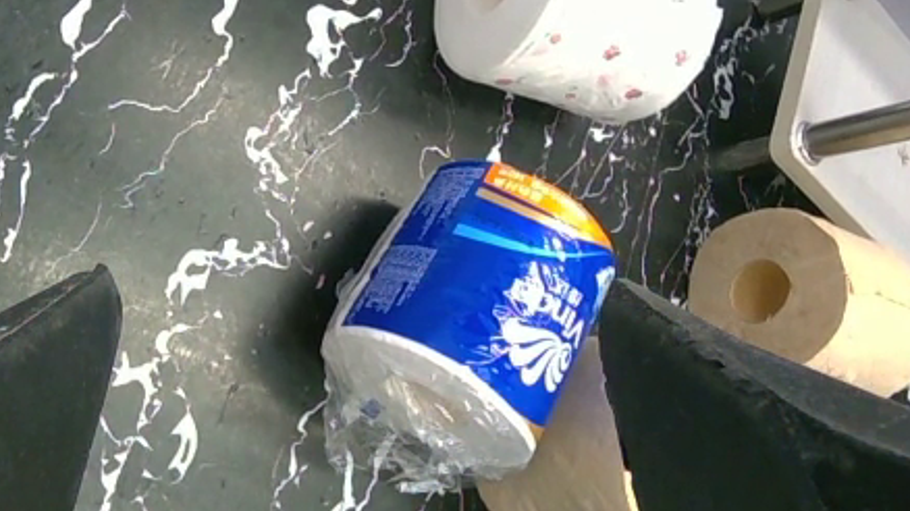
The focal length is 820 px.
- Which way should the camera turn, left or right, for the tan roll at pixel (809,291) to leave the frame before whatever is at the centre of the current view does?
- left
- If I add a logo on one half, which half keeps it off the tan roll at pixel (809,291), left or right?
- left
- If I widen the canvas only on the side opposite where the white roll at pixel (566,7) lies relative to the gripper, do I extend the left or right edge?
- left
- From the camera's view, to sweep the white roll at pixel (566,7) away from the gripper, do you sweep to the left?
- no
